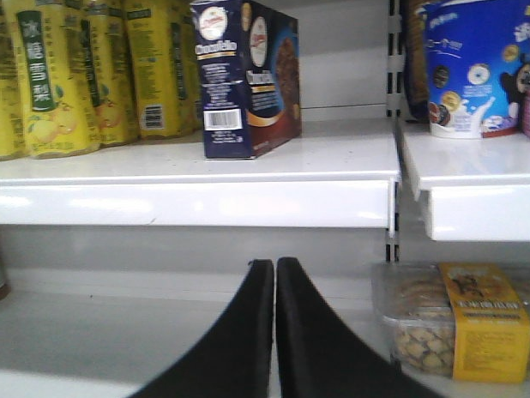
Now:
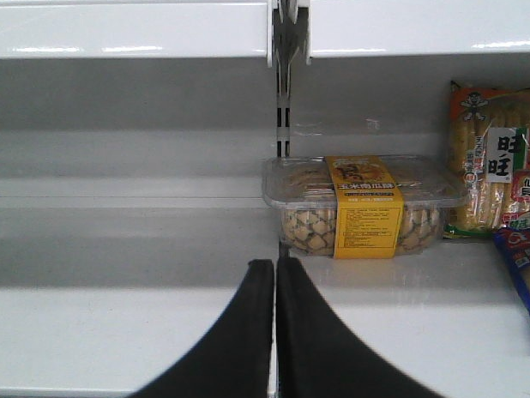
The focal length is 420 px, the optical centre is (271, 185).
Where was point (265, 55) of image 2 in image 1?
[387, 226]
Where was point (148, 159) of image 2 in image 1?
[261, 257]
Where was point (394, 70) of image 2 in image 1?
hidden
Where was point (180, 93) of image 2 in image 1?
hidden
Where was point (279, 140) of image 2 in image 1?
[388, 243]
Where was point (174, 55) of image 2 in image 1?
[305, 224]
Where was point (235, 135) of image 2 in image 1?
[343, 238]
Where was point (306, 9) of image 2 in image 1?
[427, 192]
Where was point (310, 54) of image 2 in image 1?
[432, 237]
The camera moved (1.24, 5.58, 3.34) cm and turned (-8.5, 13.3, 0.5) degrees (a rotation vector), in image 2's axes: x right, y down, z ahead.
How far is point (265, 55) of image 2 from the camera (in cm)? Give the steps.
In image 1: (387, 226)
Lens distortion: small
With the camera's turn undone = (387, 226) rotated by (8.5, -13.3, -0.5) degrees = (286, 162)
Shift in y = 162 − 55 = 107 px
Pixels from centre = 162 − 185 = -23 px
Depth = (focal length × move down − pixels from centre × move ahead) / shift = (420 × 5.58 − (-23) × 3.34) / 107 = (2343.6 − (-76.82)) / 107 = 2420.42 / 107 = 22.6 cm
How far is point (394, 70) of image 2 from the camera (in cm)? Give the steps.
In image 1: hidden, so can't triangulate
Depth by eye ≈ 56.6 cm
